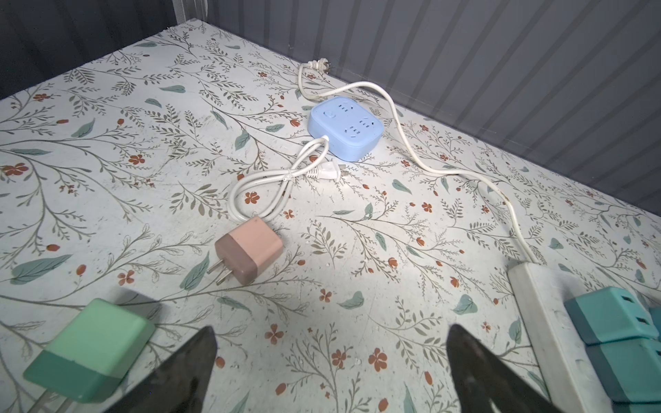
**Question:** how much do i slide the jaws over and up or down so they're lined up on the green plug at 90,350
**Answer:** Left by 0.147 m / down by 0.050 m.

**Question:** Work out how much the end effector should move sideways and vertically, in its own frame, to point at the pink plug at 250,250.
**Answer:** Left by 0.068 m / down by 0.035 m.

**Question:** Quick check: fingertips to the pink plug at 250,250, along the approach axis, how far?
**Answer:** 0.104 m.

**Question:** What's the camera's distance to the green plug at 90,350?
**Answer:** 0.142 m.

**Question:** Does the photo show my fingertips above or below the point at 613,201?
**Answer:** Below.

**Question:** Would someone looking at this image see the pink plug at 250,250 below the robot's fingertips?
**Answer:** No.

